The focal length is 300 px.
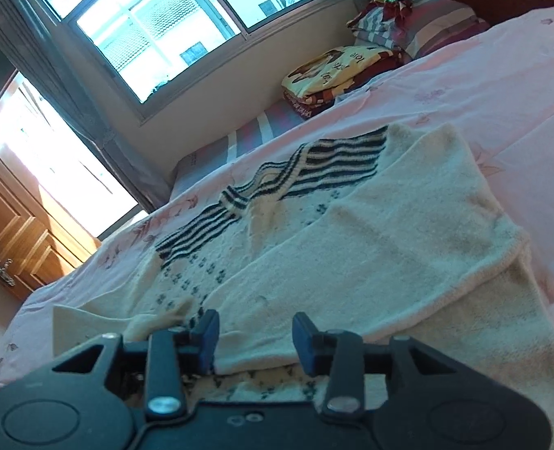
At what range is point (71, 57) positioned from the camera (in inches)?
56.45

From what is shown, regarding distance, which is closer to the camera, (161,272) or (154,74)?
(161,272)

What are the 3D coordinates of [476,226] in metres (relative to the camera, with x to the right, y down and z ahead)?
(0.138, -0.002, 0.178)

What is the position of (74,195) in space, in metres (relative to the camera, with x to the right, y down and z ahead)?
(-1.962, -0.326, 2.490)

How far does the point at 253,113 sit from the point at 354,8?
100.0cm

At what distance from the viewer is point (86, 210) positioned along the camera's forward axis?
2571 mm

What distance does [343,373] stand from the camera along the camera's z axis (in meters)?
0.070

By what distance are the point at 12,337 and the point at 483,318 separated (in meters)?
0.912

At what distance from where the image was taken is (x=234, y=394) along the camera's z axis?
0.187m

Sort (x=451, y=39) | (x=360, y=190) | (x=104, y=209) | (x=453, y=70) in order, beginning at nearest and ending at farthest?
(x=360, y=190) → (x=453, y=70) → (x=451, y=39) → (x=104, y=209)

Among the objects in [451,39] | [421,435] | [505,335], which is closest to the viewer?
[421,435]

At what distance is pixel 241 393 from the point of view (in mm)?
185

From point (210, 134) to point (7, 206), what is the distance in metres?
1.699

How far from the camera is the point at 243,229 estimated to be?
13.49 inches

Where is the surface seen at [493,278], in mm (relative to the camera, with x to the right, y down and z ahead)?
(132, 29, 149)

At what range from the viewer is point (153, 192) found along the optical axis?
1903mm

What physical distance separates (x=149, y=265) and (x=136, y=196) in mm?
1727

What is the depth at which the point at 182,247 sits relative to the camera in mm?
386

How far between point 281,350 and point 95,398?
16.0cm

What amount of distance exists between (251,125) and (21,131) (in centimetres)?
242.0

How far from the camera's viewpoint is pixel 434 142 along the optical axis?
0.253 m

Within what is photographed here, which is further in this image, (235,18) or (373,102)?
(235,18)

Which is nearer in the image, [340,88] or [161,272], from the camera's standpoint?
[161,272]
